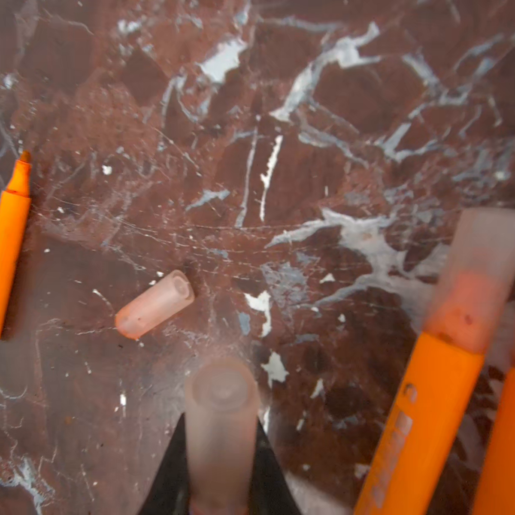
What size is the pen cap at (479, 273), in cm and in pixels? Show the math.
Actual size ≈ 3.6 cm
Edges: (454, 344), (502, 208)
Apparent size = √((502 - 454)² + (344 - 208)²) = 144 px
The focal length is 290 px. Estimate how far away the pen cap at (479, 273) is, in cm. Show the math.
Depth = focal length · actual size / apparent size = 290 · 3.6 / 144 = 7.2 cm
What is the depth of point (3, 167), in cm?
20.6
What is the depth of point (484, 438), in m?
0.084
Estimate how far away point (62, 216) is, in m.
0.175
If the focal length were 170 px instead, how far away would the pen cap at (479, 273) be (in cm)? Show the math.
Depth = focal length · actual size / apparent size = 170 · 3.6 / 144 = 4.2 cm
